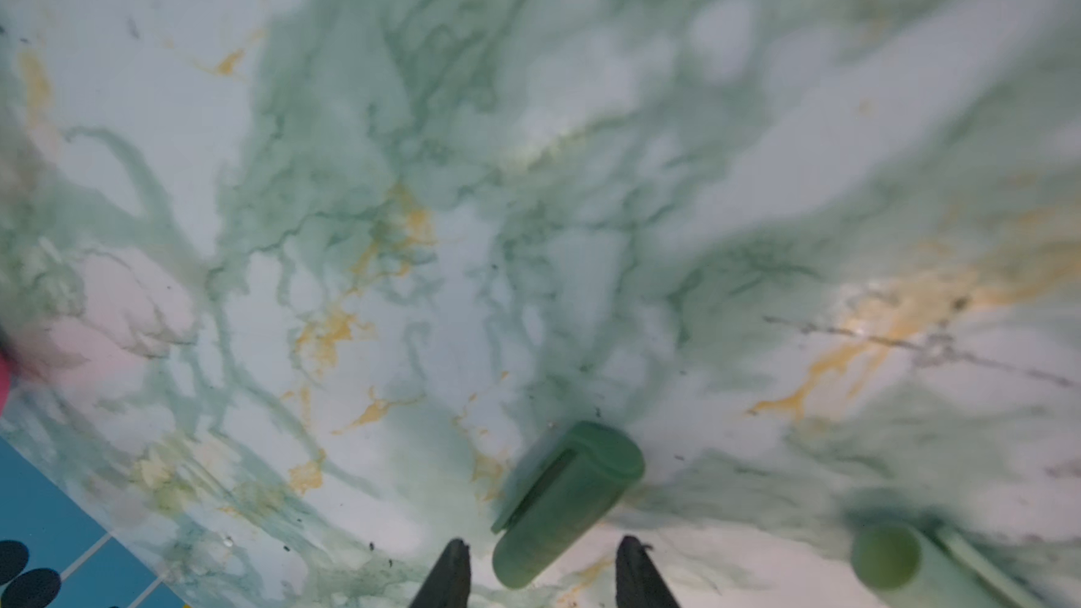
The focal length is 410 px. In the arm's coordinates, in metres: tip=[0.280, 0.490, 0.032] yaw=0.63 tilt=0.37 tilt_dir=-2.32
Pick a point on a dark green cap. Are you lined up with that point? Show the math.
Dark green cap: at (568, 504)
Where the gripper would land: (541, 543)
Offset right in the picture ≈ 0.007 m
Offset up in the picture ≈ 0.016 m
Picture right, in the arm's axes = (cos(yaw), sin(yaw)) = (cos(0.63), sin(0.63)) = (0.808, 0.589)
Picture up, in the arm's axes = (-sin(yaw), cos(yaw)) = (-0.589, 0.808)
Move = offset right · picture right + offset up · picture up = 0.007 · (0.808, 0.589) + 0.016 · (-0.589, 0.808) = (-0.004, 0.017) m
Target = tip + move = (0.280, 0.490) + (-0.004, 0.017) = (0.276, 0.507) m
Distance to move = √((-0.004)² + 0.017²) = 0.017 m
Lined up (within 0.02 m)? 0.017 < 0.02, so yes
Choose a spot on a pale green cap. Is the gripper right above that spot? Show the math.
Pale green cap: at (937, 580)
Where the gripper would land: (541, 543)
Offset right in the picture ≈ 0.069 m
Offset up in the picture ≈ 0.022 m, after correcting for the viewing angle (in raw pixels, the point is below the landing spot)
Picture right, in the arm's axes = (cos(yaw), sin(yaw)) = (cos(0.63), sin(0.63)) = (0.808, 0.589)
Picture up, in the arm's axes = (-sin(yaw), cos(yaw)) = (-0.589, 0.808)
Move = offset right · picture right + offset up · picture up = 0.069 · (0.808, 0.589) + 0.022 · (-0.589, 0.808) = (0.043, 0.058) m
Target = tip + move = (0.280, 0.490) + (0.043, 0.058) = (0.323, 0.548) m
Distance to move = √(0.043² + 0.058²) = 0.072 m
Lined up (within 0.02 m)? 0.072 ≥ 0.02, so no
